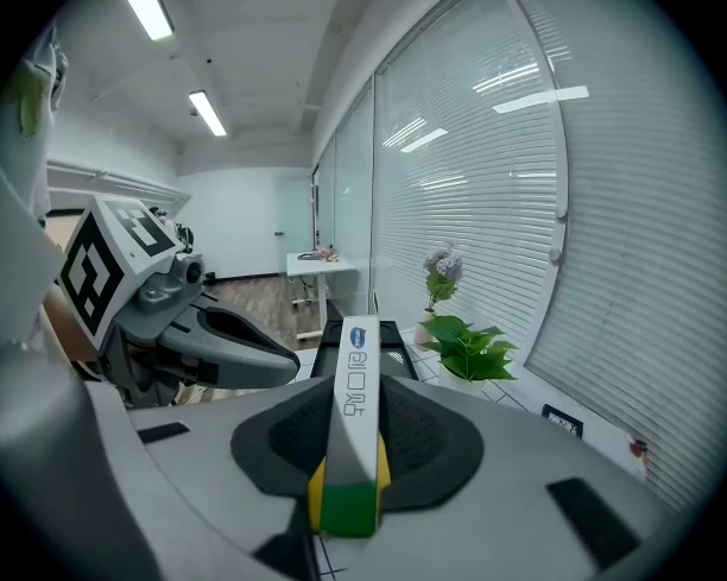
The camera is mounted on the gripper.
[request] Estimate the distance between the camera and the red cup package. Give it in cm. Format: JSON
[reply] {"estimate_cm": null}
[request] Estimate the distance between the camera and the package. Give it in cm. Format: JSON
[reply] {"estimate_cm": 7}
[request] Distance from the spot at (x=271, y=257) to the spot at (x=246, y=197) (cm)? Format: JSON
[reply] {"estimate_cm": 149}
